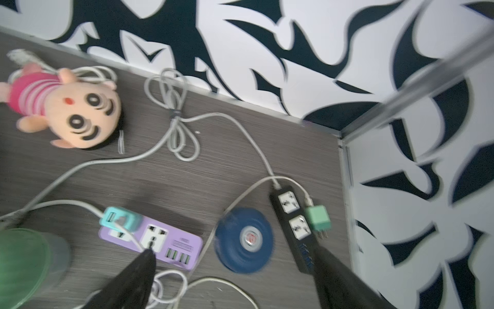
Input: What's the along-axis gap between the gripper tips and the green adapter (inches)? Just the number.
Output: 8.6
Input: Which side of the fingers is the black power strip located at (292, 227) on, and how far over (inches)? Just the number. Positive means right.
Output: +4.2
Input: Which way is the green adapter, left or right of the gripper jaws?
Output: right
Input: The purple power strip located at (173, 241), relative to the gripper: left side or right side?
Output: left
Input: how far ahead along the gripper direction is the black power strip located at (292, 227)
(Unit: inches) Just the number.
Output: 7.3
Input: After going 10 inches forward, am I still short of the purple power strip located at (173, 241)? Reply YES or NO.
Output: NO.
